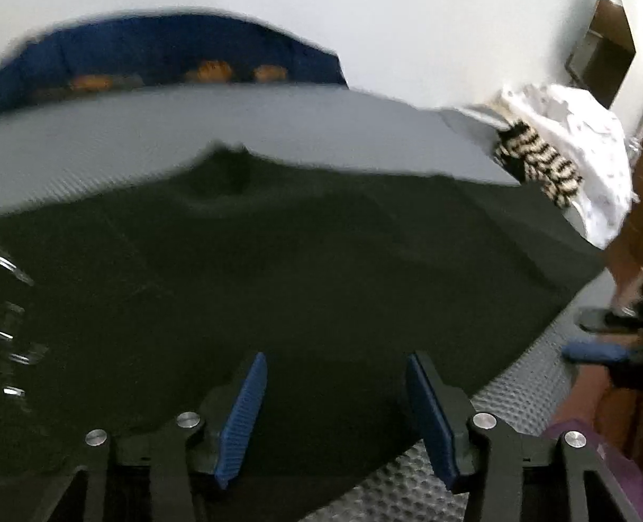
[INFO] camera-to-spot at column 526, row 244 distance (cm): 30.5
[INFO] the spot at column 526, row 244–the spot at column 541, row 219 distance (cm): 10.9
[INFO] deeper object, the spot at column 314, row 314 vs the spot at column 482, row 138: spot at column 482, row 138
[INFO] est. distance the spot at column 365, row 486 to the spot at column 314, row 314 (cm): 9.1
